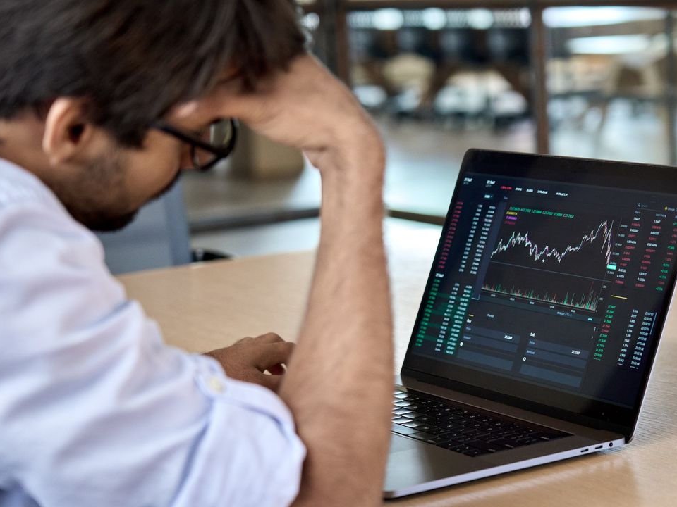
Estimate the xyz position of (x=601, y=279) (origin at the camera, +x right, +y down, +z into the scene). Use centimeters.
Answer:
(28, 3, 113)

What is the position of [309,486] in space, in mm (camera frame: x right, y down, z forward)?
(-22, 179, 822)

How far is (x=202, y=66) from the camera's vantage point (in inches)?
30.1

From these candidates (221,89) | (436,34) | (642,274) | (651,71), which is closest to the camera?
(221,89)

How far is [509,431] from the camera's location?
1088 millimetres

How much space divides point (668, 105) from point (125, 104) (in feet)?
11.3

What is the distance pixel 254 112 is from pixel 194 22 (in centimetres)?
14

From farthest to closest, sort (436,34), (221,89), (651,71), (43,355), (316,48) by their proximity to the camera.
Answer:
(436,34), (316,48), (651,71), (221,89), (43,355)

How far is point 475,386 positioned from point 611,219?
0.24 m

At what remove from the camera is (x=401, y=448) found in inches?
41.1

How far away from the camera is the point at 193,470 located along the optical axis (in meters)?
0.74

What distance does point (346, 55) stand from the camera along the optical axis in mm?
4705

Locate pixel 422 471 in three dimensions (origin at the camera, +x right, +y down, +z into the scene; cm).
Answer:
(8, 20, 98)

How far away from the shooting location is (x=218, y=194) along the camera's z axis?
19.3 ft

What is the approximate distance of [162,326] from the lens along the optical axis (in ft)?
5.48

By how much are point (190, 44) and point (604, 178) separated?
0.59 meters

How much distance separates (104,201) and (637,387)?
0.56 meters

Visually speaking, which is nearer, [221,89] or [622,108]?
[221,89]

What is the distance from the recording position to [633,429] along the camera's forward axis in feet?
3.46

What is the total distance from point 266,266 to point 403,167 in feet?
13.9

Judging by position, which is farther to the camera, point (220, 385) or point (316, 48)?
point (316, 48)

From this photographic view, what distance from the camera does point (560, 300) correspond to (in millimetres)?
1156

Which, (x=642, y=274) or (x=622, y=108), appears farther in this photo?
(x=622, y=108)
